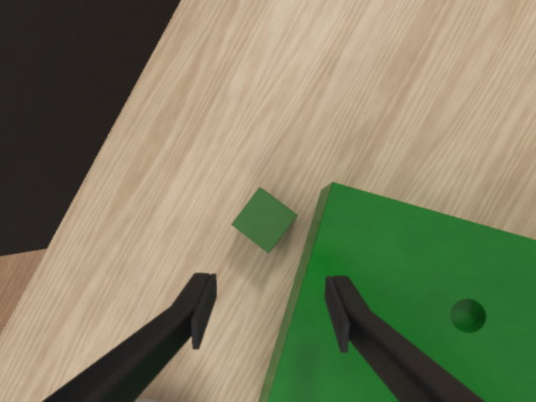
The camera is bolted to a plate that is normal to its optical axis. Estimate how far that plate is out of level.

5 deg

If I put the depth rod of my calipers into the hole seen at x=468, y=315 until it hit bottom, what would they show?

0.7 cm

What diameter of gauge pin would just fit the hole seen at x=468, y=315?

1.8 cm

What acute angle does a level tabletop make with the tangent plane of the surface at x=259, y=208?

0 deg

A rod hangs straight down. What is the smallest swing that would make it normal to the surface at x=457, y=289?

0 deg

